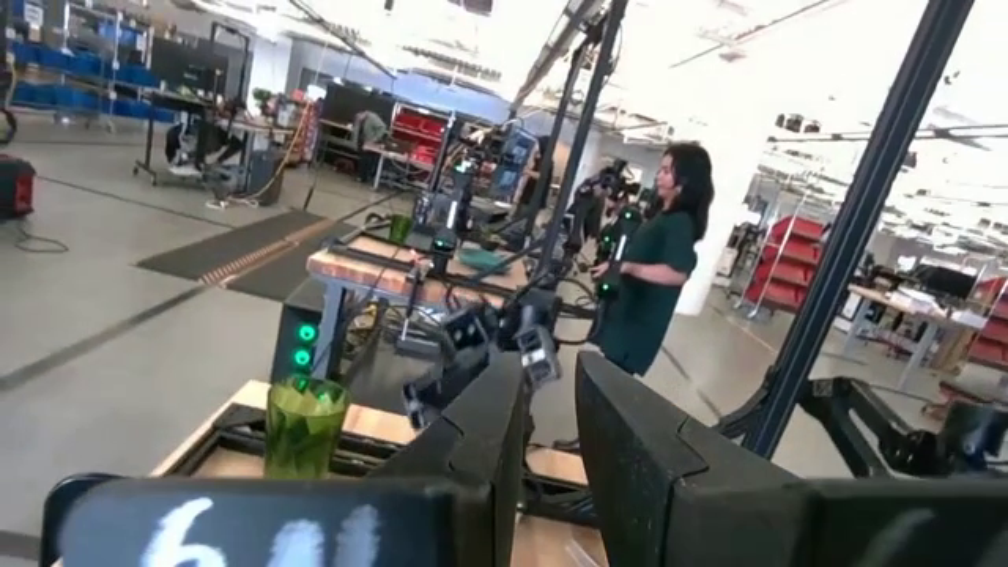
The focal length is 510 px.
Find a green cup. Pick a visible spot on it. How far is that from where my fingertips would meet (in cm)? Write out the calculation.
Where the fingertips would meet: at (554, 377), depth ≈ 11.0 cm
Green cup: at (306, 403), depth ≈ 57.9 cm
Forward = object depth - fingertip depth = 57.9 - 11.0 = 46.9 cm
Right of the fingertips ≈ -23.9 cm
Down from the fingertips ≈ 11.3 cm
Total distance = √(forward² + right² + down²) = √(46.9² + (-23.9)² + 11.3²) = 53.8 cm
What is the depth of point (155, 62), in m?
5.039
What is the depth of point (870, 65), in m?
4.431
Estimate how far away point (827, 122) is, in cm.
527.6
